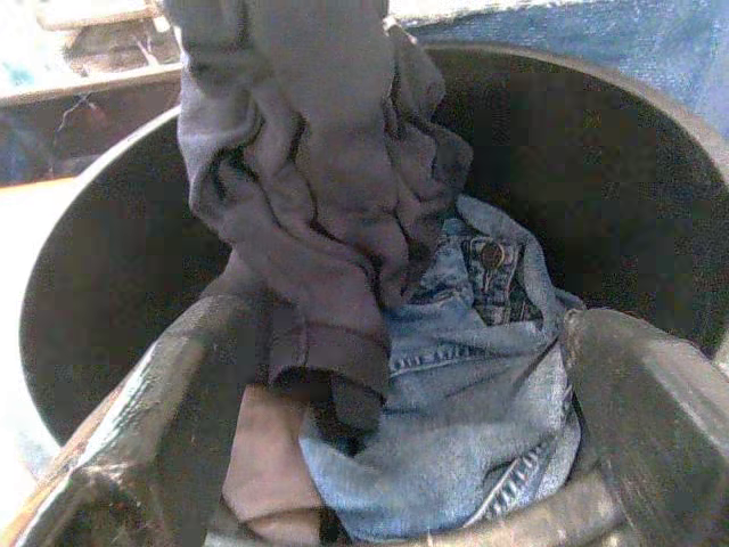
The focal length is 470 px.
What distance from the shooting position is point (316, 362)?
0.253 m

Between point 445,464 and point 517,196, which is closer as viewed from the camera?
point 445,464

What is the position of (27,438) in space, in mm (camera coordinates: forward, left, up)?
(149, 109, -54)

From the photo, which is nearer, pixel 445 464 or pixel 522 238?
pixel 445 464

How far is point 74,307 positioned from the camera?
231 millimetres

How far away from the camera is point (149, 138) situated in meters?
0.273

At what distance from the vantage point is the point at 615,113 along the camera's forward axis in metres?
0.241

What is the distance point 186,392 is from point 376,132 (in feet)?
0.655

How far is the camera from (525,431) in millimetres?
269

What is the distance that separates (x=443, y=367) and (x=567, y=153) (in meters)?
0.155

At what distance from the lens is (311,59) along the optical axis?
210 millimetres

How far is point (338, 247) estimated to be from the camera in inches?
10.72

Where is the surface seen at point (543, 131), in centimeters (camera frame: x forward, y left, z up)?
(28.9, -11.0, 8.7)

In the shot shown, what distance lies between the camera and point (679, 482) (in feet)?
0.205

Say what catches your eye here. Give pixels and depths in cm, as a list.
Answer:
- crumpled dark grey garment (313, 194): 26.3 cm

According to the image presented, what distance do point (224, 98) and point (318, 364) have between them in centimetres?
14.8

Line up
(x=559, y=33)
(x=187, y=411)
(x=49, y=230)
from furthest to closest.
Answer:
(x=559, y=33)
(x=49, y=230)
(x=187, y=411)

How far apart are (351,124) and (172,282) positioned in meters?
0.161
